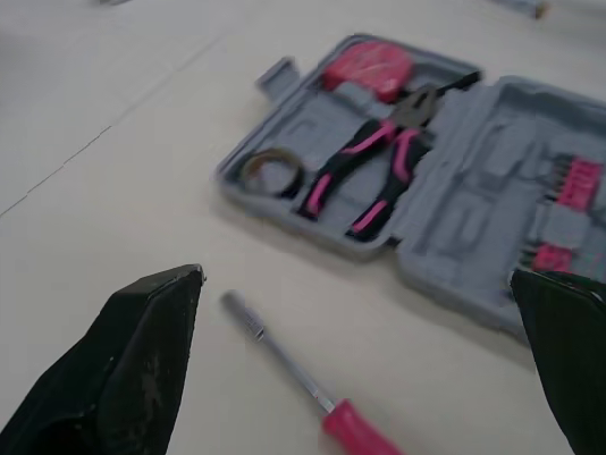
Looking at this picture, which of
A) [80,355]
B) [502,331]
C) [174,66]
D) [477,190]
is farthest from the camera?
[174,66]

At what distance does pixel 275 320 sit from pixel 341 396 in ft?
0.173

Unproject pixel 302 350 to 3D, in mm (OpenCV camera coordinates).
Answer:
(0, 64, 231)

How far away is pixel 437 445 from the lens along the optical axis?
0.661ft

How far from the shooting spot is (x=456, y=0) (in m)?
0.437

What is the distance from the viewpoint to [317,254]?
0.263m

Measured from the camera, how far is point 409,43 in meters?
0.397

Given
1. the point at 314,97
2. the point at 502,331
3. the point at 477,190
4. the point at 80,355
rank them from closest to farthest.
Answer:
1. the point at 80,355
2. the point at 502,331
3. the point at 477,190
4. the point at 314,97

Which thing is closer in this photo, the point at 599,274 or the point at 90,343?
the point at 90,343

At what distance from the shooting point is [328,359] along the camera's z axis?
228 millimetres

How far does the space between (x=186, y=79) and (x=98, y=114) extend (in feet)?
0.251

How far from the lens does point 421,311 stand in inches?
9.37

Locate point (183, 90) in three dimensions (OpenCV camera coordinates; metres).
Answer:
(-0.099, -0.113, 0.377)

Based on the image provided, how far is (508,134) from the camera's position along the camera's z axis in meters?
0.300

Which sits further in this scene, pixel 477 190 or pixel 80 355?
pixel 477 190

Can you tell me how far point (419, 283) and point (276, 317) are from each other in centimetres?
7.9

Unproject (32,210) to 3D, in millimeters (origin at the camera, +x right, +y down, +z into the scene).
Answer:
(-180, -11, 304)

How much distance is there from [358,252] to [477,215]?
7.9cm

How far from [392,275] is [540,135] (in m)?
0.154

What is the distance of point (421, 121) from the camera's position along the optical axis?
31.1cm

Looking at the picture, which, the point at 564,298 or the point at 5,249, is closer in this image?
the point at 564,298

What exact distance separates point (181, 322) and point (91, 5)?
1.686 ft

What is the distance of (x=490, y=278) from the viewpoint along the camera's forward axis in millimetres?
241
